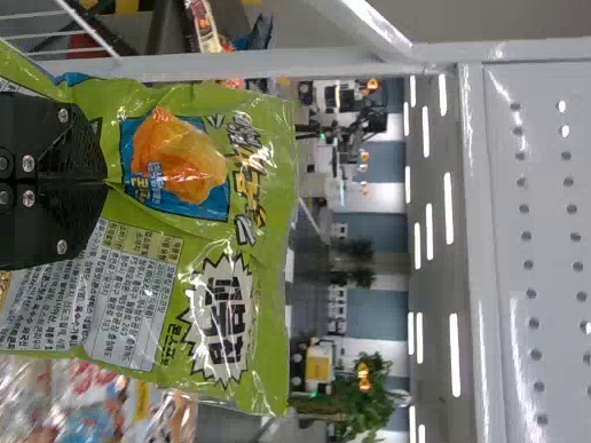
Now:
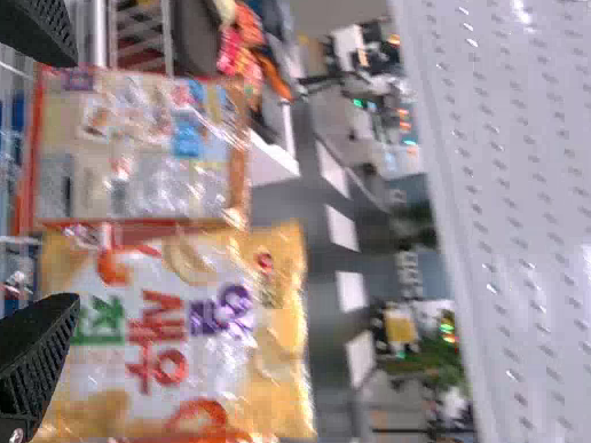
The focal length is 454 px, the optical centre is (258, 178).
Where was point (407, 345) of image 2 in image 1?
[321, 385]
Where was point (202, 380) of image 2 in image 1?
out of view
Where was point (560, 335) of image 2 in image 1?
out of view
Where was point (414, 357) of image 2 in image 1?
[326, 398]
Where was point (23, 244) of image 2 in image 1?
out of view
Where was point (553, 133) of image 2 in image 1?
out of view
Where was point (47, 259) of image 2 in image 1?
out of view
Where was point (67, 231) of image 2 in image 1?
out of view
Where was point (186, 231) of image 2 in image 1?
out of view
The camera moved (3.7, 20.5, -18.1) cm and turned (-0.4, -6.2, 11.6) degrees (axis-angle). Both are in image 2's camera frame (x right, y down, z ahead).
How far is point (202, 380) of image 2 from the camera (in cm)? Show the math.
Match in image 1: out of view, so can't triangulate
Estimated depth ≈ 36.1 cm
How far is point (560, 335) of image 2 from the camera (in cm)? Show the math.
Match in image 1: out of view, so can't triangulate
Estimated depth ≈ 32.6 cm
